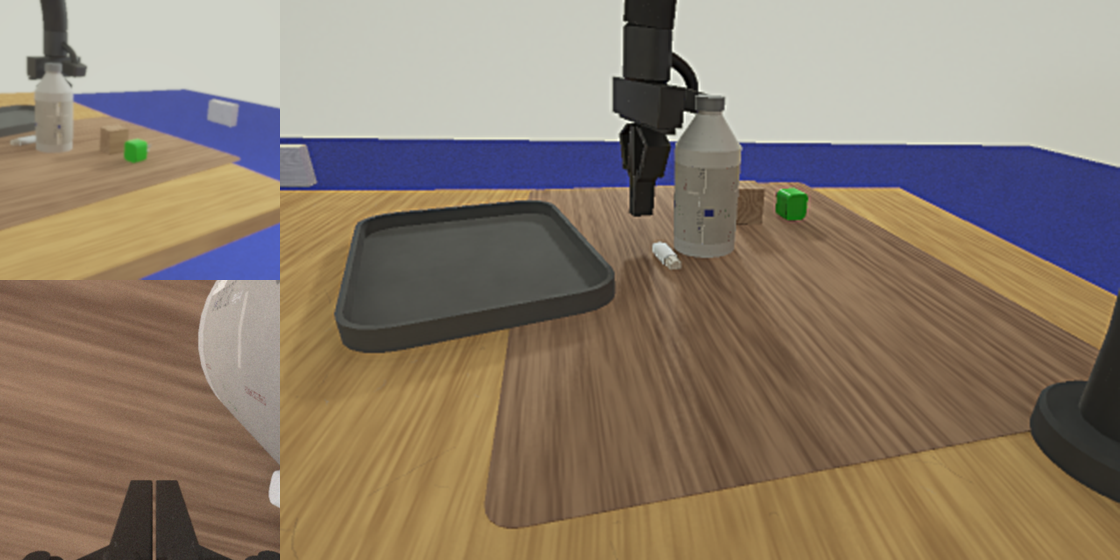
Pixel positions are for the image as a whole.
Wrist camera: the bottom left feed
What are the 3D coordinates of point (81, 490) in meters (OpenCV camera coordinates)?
(-0.023, 0.028, 0.147)

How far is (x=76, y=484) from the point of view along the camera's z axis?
14.7cm

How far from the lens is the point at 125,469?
0.144m

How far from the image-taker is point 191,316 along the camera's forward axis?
0.130 m

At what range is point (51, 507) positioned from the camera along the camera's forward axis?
0.491ft

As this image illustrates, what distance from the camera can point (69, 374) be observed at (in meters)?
0.137

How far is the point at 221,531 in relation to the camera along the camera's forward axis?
0.487 ft

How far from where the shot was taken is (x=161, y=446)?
141 mm

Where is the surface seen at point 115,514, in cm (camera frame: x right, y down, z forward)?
(-1.0, 3.8, 14.9)

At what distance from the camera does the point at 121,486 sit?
0.146m

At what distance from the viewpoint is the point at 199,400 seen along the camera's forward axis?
0.137 meters

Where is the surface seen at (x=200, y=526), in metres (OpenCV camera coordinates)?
(0.025, 0.044, 0.148)

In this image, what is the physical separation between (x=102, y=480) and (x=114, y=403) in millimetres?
32
